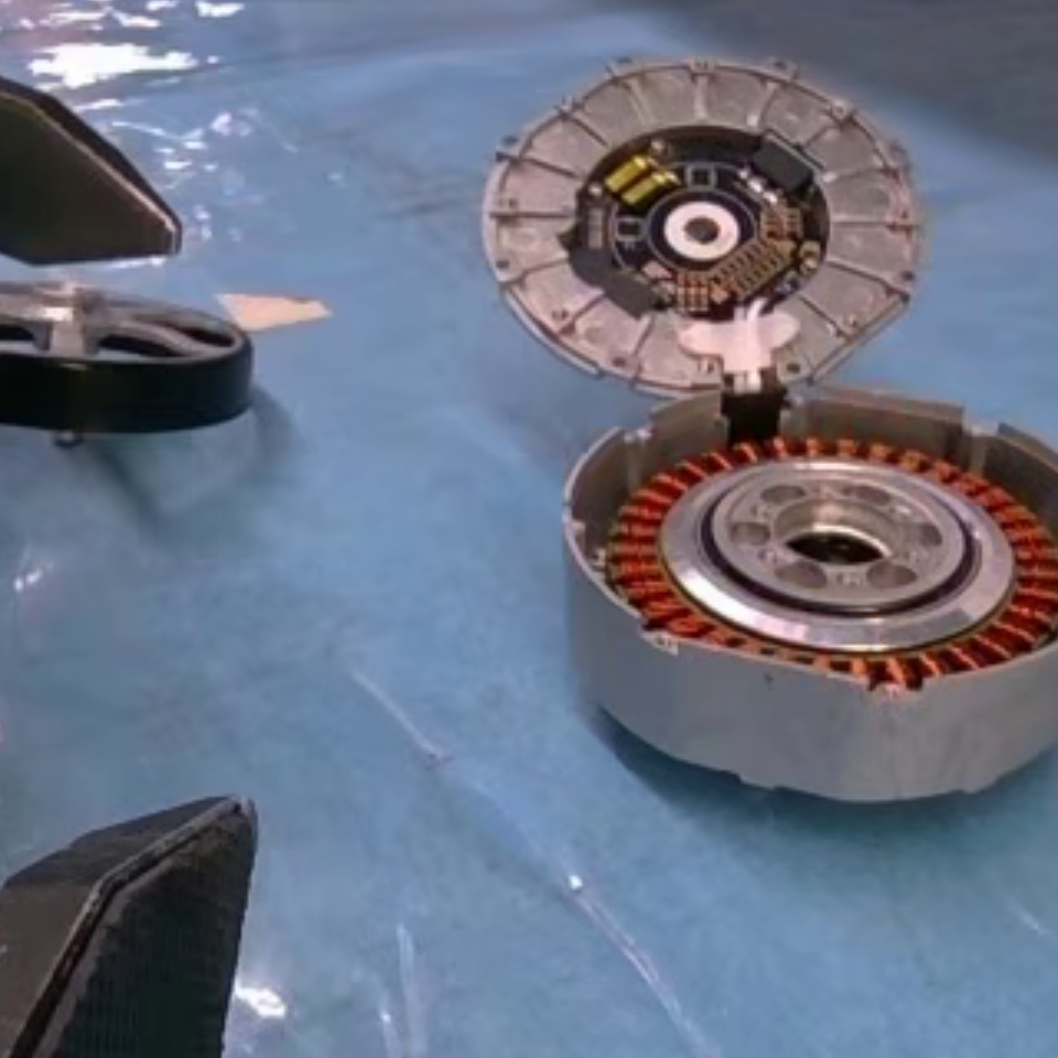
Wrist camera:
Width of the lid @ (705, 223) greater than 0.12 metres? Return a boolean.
false
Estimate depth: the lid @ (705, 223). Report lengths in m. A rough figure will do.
0.26
